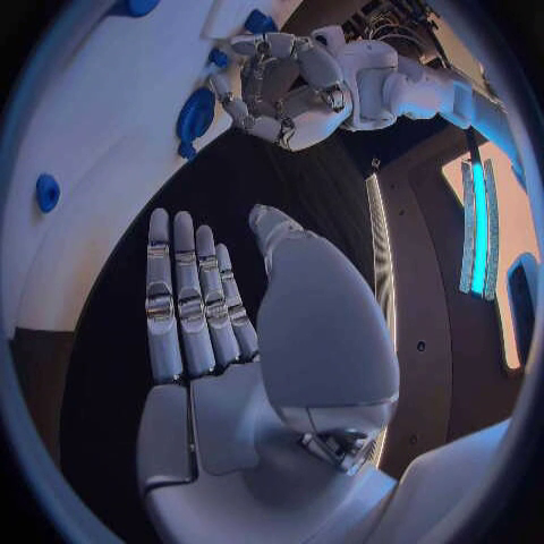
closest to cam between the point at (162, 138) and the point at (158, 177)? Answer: That's the point at (162, 138).
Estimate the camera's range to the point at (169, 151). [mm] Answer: 142 millimetres from the camera.
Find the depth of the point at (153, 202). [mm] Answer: About 170 millimetres from the camera.
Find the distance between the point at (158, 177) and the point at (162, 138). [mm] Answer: I'd say 50 millimetres.
